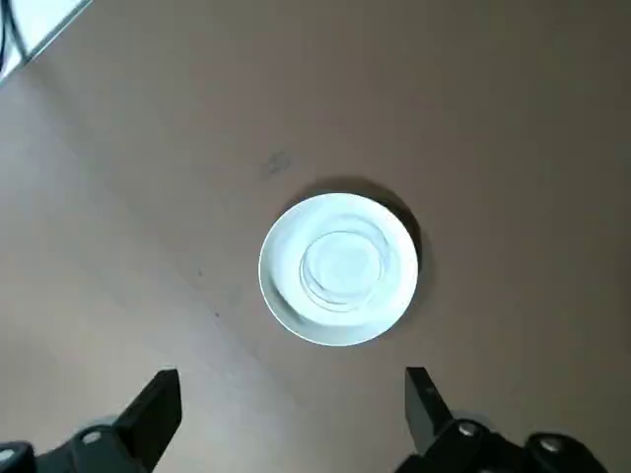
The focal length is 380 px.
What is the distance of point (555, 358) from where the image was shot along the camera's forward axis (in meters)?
0.47

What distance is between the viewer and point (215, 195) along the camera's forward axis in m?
0.45

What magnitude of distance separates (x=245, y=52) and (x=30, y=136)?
0.887ft

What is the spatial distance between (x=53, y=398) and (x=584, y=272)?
69.5 centimetres

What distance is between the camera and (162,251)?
46.2 cm

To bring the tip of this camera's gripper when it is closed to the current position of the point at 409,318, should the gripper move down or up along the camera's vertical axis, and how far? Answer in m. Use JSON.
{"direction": "down", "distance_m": 0.045}

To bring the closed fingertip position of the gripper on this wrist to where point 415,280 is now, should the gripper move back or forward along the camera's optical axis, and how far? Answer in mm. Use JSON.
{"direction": "forward", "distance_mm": 285}

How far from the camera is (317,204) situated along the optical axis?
0.43 m

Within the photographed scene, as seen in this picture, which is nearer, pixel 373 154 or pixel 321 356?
pixel 373 154

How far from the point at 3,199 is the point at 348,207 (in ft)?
1.36

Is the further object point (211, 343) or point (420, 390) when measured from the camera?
point (211, 343)

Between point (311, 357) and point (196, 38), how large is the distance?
1.297 feet

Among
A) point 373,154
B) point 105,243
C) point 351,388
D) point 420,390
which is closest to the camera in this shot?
point 420,390

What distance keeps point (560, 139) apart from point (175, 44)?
1.436 feet

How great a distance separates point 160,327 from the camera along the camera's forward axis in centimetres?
48.2

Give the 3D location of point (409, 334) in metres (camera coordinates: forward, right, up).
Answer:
(0.475, 0.116, -0.120)

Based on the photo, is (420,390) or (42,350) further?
(42,350)

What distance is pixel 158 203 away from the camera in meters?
0.45

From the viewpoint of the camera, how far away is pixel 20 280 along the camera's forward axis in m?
0.47

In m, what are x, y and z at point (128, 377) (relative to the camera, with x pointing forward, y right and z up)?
(0.497, -0.247, -0.184)

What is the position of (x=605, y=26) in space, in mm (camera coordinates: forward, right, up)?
(393, 298, 219)

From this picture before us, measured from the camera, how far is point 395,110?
1.384 ft

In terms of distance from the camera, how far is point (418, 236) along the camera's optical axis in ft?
1.48

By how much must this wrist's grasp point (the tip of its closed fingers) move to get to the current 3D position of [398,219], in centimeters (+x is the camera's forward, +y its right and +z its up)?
(27.2, 10.0, 7.6)

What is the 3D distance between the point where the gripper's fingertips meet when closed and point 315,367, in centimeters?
34.9

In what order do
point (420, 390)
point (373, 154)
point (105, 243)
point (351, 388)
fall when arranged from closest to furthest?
point (420, 390) < point (373, 154) < point (105, 243) < point (351, 388)

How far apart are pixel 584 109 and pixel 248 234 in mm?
398
